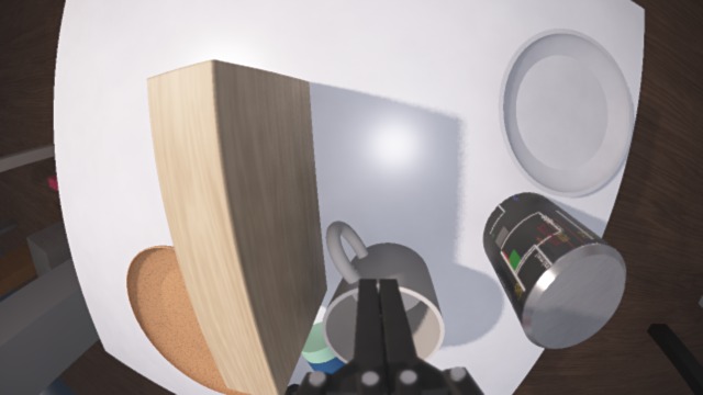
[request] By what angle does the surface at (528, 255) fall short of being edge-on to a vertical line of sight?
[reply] 0°
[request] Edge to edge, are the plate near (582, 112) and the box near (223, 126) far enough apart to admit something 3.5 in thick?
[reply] yes
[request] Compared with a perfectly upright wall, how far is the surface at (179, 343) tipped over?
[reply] 67°
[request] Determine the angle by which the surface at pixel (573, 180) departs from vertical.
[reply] 52°
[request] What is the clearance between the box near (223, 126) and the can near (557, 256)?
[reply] 5.4 in
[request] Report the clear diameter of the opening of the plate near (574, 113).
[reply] 5.0 in
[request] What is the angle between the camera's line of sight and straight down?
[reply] 19°
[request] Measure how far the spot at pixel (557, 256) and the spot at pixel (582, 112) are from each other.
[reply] 5.6 in
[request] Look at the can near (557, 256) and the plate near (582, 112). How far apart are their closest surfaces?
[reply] 0.2 in
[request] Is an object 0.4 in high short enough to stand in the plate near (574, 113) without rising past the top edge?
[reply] yes
